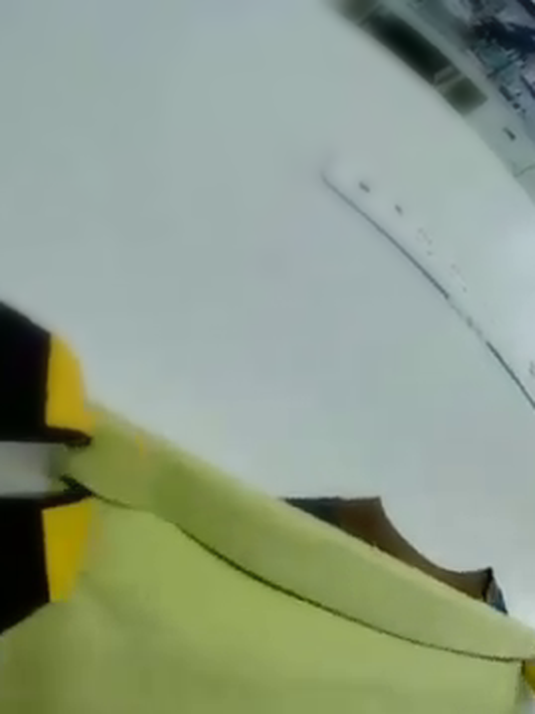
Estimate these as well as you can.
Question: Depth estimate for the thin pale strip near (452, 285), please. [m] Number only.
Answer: 0.312

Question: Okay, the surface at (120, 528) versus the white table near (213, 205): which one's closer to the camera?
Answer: surface at (120, 528)

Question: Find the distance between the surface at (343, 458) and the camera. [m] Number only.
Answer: 0.186

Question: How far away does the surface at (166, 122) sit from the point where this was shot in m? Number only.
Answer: 0.213

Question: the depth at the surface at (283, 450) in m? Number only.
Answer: 0.170

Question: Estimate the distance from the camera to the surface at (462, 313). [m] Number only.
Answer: 0.307

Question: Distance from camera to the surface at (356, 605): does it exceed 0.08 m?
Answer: Yes

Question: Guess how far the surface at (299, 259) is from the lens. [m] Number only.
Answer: 0.221

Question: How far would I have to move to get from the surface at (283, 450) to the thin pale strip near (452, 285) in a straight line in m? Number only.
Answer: 0.223

